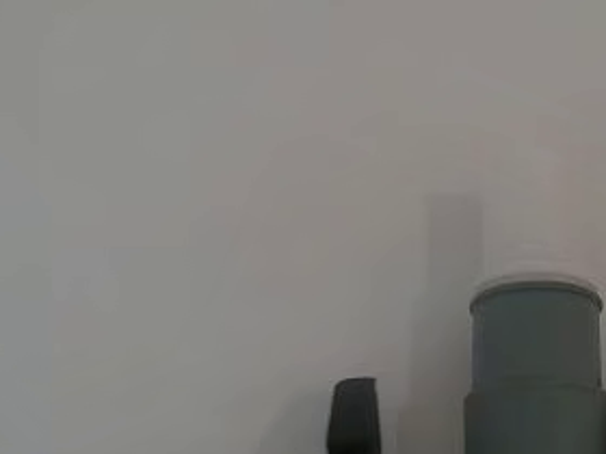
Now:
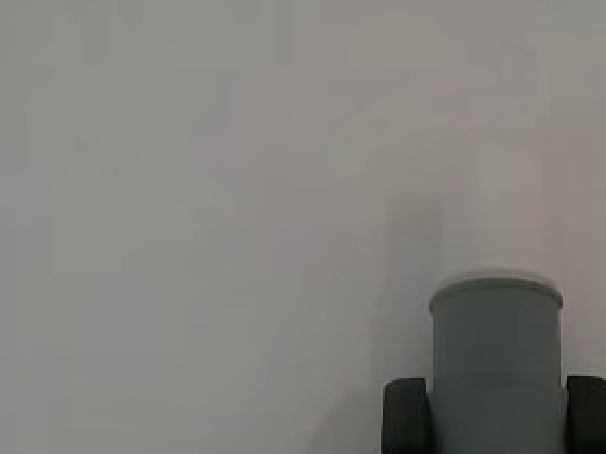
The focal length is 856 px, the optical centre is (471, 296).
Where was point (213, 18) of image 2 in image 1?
[212, 18]
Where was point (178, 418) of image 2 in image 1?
[179, 419]
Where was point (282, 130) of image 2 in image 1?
[282, 130]
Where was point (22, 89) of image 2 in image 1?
[21, 90]
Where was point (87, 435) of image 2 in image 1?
[88, 437]
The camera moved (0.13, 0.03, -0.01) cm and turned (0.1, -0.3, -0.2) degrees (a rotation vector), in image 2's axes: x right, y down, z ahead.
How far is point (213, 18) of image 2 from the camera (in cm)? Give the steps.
Same point in image 1: (212, 18)
Lens distortion: small
Without the rotation = (212, 18) rotated by (-0.1, 0.3, 0.2) degrees = (218, 19)
Parallax in x = 218 - 213 = 5 px, too small to triangulate
Estimated depth: about 24.6 cm
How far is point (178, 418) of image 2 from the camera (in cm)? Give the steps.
Same point in image 1: (179, 419)
Lens distortion: small
Without the rotation = (179, 419) rotated by (-0.1, 0.3, 0.2) degrees = (183, 419)
Parallax in x = 183 - 178 = 5 px, too small to triangulate
Estimated depth: about 20.1 cm
